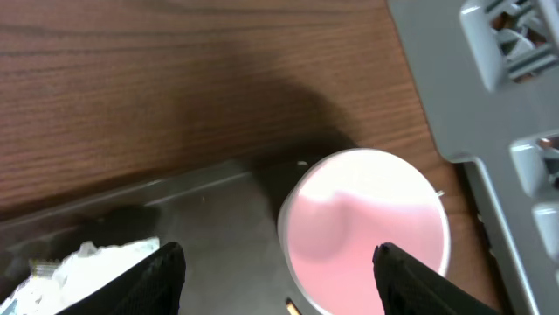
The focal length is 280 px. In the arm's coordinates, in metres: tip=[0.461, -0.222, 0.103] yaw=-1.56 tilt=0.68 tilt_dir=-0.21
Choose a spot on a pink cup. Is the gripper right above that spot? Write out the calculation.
Pink cup: at (383, 187)
Going straight down, the gripper lands at: (252, 236)
Offset right in the picture ≈ 0.057 m
Offset up in the picture ≈ 0.028 m
Picture right, in the arm's axes = (cos(yaw), sin(yaw)) = (cos(-1.56), sin(-1.56)) = (0.011, -1.000)
Picture up, in the arm's axes = (-sin(yaw), cos(yaw)) = (1.000, 0.011)
Move = offset right × picture right + offset up × picture up = 0.057 × (0.011, -1.000) + 0.028 × (1.000, 0.011) = (0.029, -0.057) m
New position = tip + move = (0.461, -0.222) + (0.029, -0.057) = (0.490, -0.279) m
Length of the move = √(0.029² + (-0.057)²) = 0.064 m
Lined up (within 0.02 m)? 0.064 ≥ 0.02, so no
